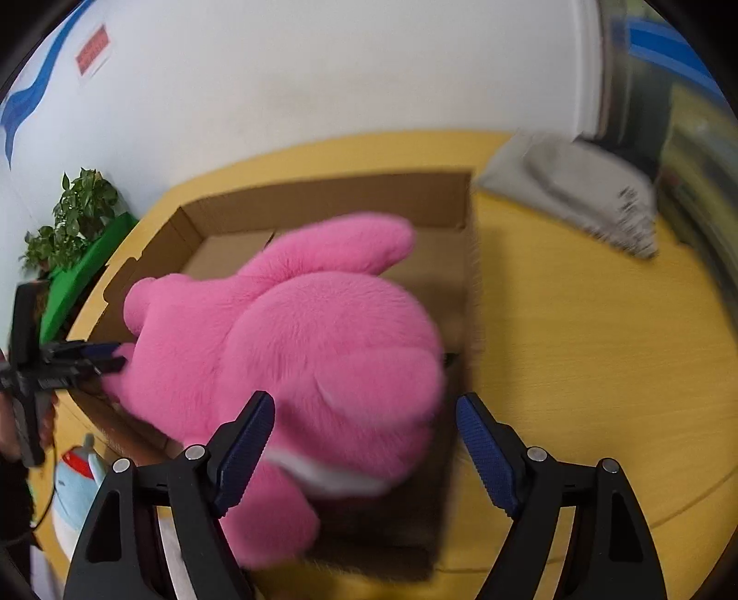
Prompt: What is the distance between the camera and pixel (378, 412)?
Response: About 12.3 cm

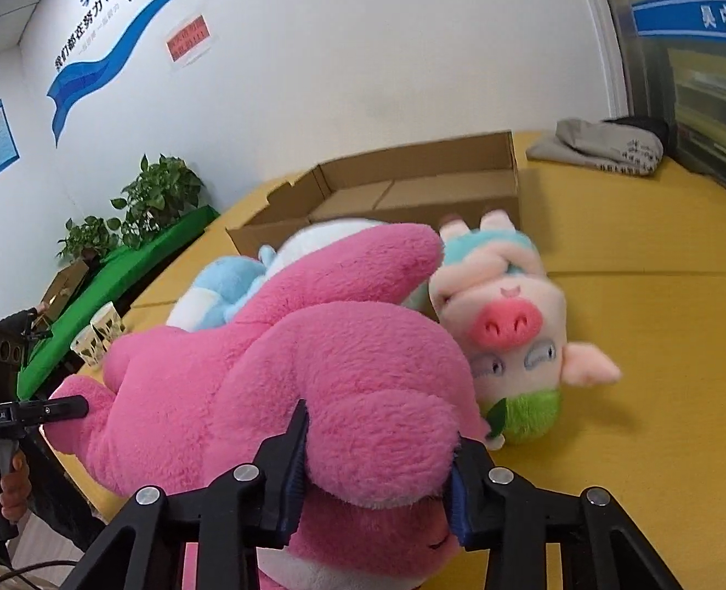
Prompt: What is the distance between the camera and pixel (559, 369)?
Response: About 19.8 cm

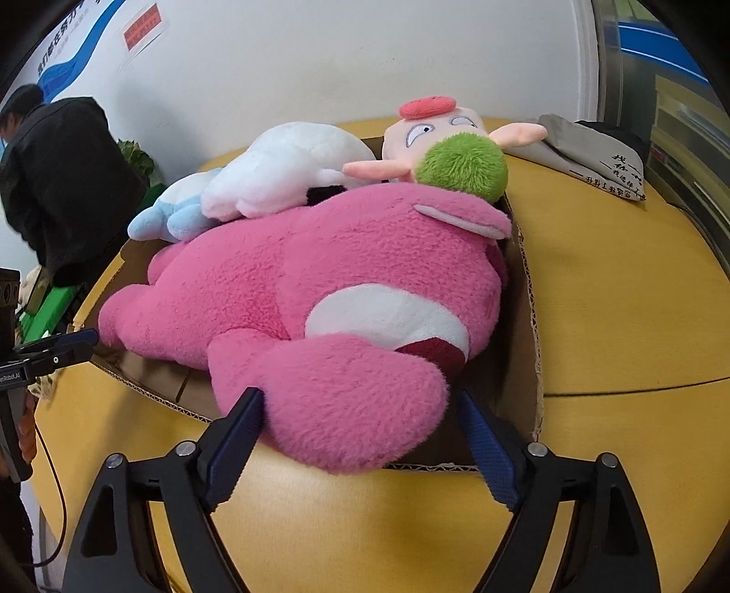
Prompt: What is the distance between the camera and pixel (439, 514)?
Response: About 13.5 cm

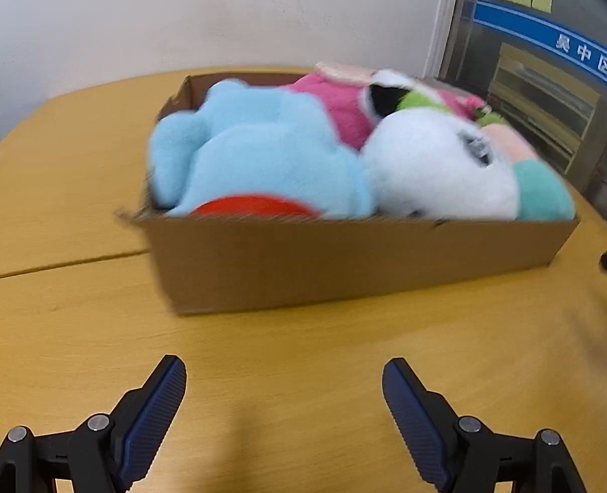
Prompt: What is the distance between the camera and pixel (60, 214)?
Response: About 27.8 cm

